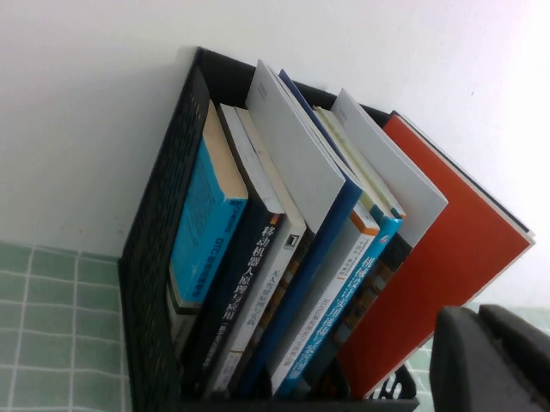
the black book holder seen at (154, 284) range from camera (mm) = 525
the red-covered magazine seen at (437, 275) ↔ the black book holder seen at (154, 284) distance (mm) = 275
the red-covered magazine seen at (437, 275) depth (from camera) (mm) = 484
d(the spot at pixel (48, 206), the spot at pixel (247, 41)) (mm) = 291
